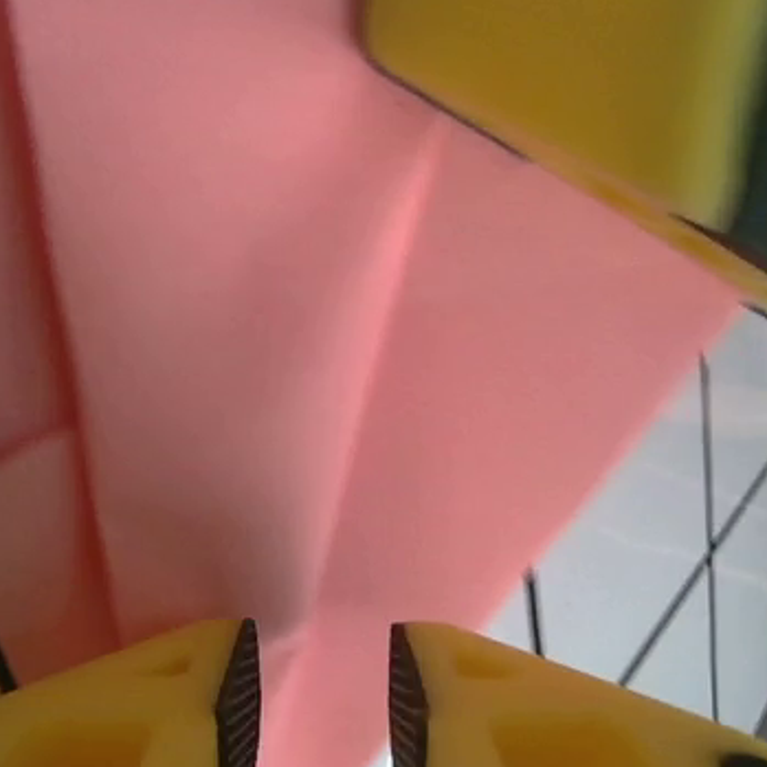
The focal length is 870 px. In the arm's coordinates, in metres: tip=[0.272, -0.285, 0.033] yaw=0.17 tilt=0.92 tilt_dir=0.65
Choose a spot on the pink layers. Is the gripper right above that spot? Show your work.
Pink layers: pixel (251, 295)
Where the gripper would land: (231, 624)
Gap right in the picture ≈ -0.001 m
Gap up in the picture ≈ 0.039 m
Picture right, in the arm's axes = (cos(yaw), sin(yaw)) = (cos(0.17), sin(0.17)) = (0.986, 0.169)
Picture up, in the arm's axes = (-sin(yaw), cos(yaw)) = (-0.169, 0.986)
Move = gap right × picture right + gap up × picture up = -0.001 × (0.986, 0.169) + 0.039 × (-0.169, 0.986) = (-0.008, 0.038) m
Goal = tip + move = (0.272, -0.285) + (-0.008, 0.038) = (0.264, -0.247) m
Distance to move = √((-0.008)² + 0.038²) = 0.039 m
Lined up (within 0.02 m)? 0.039 ≥ 0.02, so no
